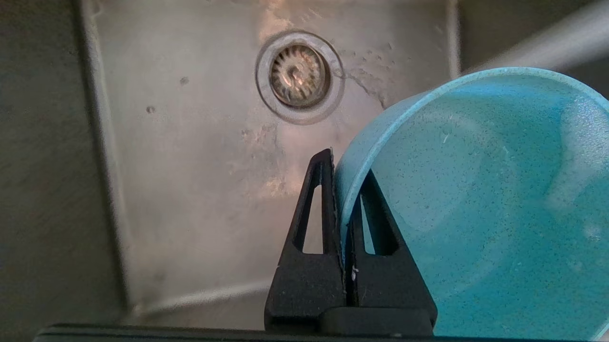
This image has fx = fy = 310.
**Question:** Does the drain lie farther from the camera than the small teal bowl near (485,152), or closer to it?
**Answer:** Farther

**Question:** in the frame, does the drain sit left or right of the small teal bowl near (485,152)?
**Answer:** Left

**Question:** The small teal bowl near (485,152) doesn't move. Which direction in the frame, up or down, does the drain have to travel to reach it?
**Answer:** Down

